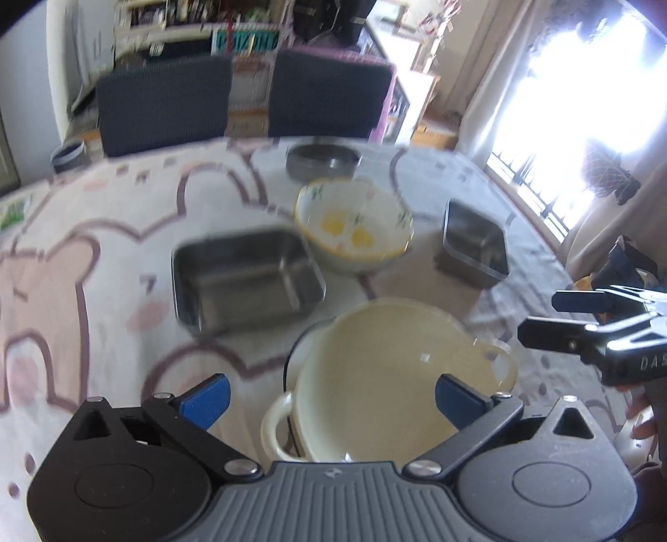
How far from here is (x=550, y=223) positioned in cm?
209.4

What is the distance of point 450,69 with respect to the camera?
7.021 ft

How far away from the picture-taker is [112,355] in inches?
9.56

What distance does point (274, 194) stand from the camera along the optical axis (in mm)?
420

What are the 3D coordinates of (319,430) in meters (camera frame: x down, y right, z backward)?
(0.092, -0.009, -0.215)

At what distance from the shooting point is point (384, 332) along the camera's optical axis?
26.1 centimetres

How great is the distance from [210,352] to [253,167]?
314 mm

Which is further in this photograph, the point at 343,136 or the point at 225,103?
the point at 343,136

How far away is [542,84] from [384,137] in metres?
1.584

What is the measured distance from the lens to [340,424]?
0.236m

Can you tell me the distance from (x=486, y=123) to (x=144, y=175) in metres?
2.759

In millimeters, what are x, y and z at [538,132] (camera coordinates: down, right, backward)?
(-1517, 1821, -1985)

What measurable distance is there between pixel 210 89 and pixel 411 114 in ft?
6.256

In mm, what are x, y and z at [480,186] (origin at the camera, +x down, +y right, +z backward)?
(-257, 322, -590)

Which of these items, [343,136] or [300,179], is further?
[343,136]

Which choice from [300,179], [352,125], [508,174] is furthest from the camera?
[508,174]

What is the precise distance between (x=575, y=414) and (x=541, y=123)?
300.9cm

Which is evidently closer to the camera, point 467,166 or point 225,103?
point 467,166

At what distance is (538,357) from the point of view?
1.160 ft

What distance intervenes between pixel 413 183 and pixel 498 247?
0.196m

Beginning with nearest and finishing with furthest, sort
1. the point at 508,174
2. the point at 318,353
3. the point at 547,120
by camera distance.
the point at 318,353 → the point at 547,120 → the point at 508,174

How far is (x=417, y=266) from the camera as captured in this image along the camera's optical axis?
1.297ft

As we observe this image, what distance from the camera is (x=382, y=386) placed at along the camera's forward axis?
257 mm
